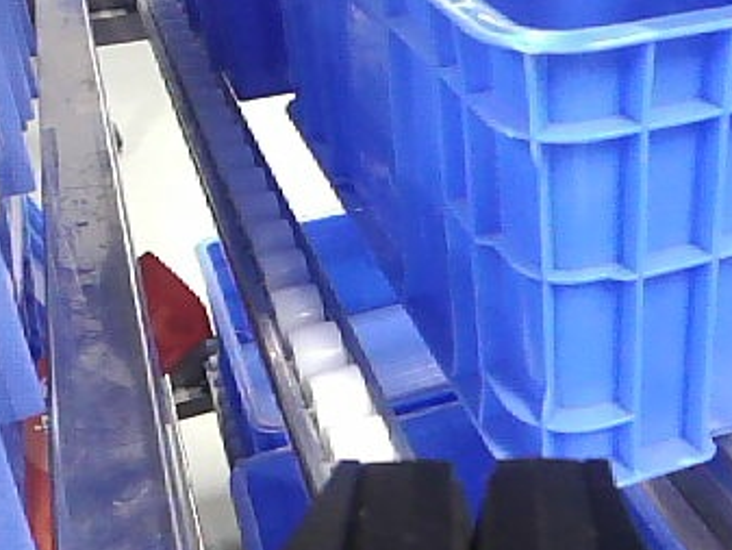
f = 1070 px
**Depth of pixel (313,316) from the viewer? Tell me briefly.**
Pixel (313,316) is at a depth of 478 millimetres.

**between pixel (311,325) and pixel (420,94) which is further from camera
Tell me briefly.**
Given pixel (311,325) and pixel (420,94), the farther one from the lens is pixel (311,325).

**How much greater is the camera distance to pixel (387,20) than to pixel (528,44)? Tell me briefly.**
The camera's distance to pixel (387,20) is greater than its distance to pixel (528,44) by 125 millimetres.

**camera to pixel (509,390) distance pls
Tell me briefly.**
The range from the camera to pixel (509,390) is 374 millimetres.

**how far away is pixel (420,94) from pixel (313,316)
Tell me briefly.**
Measured in 3D, the distance from pixel (313,316) to pixel (420,94) is 125 millimetres.

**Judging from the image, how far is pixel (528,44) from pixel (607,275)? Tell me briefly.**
Between pixel (528,44) and pixel (607,275), the distance is 81 millimetres.

